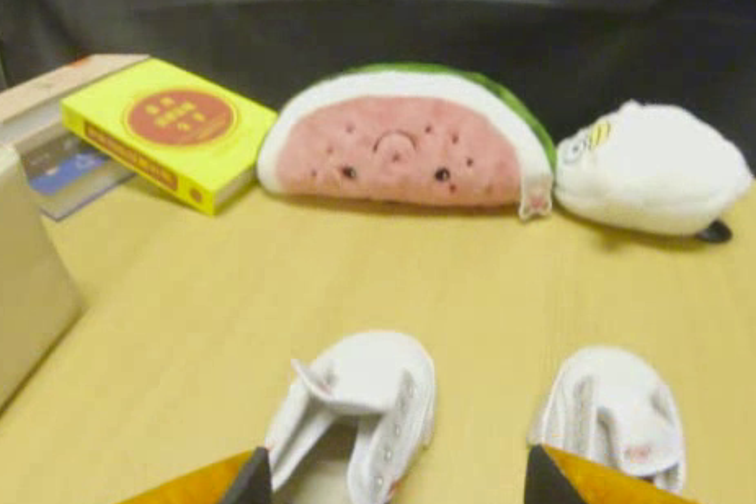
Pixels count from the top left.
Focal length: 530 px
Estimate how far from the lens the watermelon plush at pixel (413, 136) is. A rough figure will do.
I'd estimate 47 cm.

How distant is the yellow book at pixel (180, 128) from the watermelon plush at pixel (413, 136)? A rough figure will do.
Best guess: 27 cm.

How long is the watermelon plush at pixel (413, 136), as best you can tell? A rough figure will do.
Best guess, 26 cm.

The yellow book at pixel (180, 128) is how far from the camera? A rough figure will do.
Close to 54 cm.

